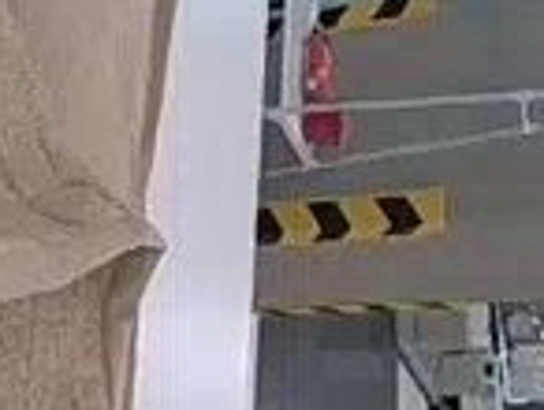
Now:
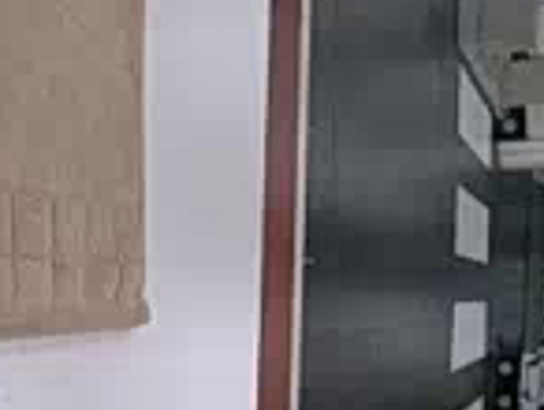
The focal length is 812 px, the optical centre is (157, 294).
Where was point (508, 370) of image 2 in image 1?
out of view
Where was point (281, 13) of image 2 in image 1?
hidden
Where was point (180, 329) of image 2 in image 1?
out of view
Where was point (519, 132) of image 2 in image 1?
out of view
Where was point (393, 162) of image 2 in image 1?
out of view
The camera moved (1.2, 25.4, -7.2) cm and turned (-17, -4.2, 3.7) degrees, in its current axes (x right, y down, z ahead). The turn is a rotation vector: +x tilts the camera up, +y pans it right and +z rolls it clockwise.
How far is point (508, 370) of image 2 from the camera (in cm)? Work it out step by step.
In image 1: out of view, so can't triangulate
Estimated depth ≈ 933.3 cm
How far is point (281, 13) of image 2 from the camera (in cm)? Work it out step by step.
In image 1: hidden, so can't triangulate
Estimated depth ≈ 292.3 cm
